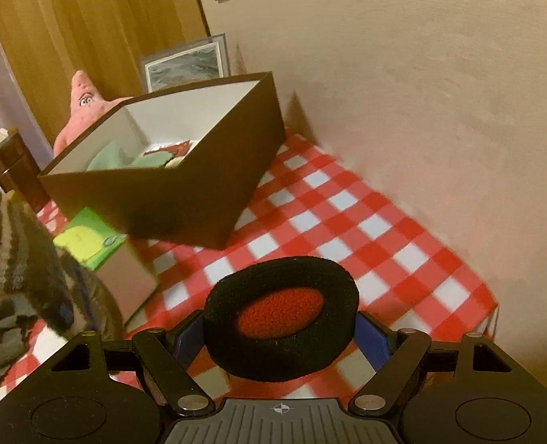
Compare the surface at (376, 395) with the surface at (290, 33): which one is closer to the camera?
surface at (376, 395)
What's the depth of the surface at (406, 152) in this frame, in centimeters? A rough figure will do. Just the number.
28
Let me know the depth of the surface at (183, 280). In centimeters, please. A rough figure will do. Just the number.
32
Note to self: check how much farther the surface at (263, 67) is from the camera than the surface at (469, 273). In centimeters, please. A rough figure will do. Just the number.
26
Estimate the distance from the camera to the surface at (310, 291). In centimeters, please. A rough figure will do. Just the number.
15
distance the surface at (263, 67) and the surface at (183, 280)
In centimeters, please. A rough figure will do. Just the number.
40
